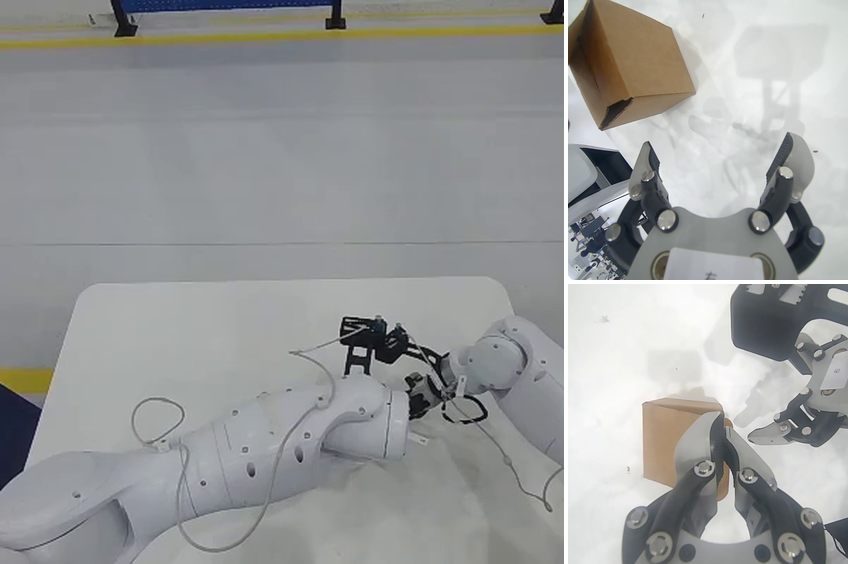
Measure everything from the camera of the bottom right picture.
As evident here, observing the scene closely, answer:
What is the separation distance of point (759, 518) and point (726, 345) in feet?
0.730

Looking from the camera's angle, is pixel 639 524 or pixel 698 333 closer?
pixel 639 524

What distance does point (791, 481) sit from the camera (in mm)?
289

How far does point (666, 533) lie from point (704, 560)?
0.016 metres

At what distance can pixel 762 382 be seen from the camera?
0.252 metres

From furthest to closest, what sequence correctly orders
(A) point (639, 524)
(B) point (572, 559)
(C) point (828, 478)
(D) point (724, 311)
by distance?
(B) point (572, 559) > (C) point (828, 478) > (D) point (724, 311) > (A) point (639, 524)

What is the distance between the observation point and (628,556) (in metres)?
0.061

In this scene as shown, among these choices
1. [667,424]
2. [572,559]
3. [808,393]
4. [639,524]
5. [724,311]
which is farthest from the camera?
[572,559]

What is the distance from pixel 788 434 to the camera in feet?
0.513

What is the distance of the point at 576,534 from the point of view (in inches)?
12.16

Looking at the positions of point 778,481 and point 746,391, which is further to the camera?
point 778,481

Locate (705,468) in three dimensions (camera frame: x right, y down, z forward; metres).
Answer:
(-0.001, 0.022, 0.087)

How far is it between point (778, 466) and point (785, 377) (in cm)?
14.3

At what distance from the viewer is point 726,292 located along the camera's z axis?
0.742 feet

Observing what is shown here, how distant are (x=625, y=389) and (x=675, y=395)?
6.8 cm

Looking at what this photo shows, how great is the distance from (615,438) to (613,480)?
0.233 ft

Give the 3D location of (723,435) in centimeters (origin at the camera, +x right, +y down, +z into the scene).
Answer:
(1.1, 0.8, 12.7)

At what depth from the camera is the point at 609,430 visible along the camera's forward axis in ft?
0.881

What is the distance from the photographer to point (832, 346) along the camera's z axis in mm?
149

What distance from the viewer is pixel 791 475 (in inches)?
11.27

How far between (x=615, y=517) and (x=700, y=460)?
0.950ft

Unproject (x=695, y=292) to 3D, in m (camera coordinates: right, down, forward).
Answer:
(-0.016, -0.167, 0.227)

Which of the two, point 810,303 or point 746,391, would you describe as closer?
point 810,303
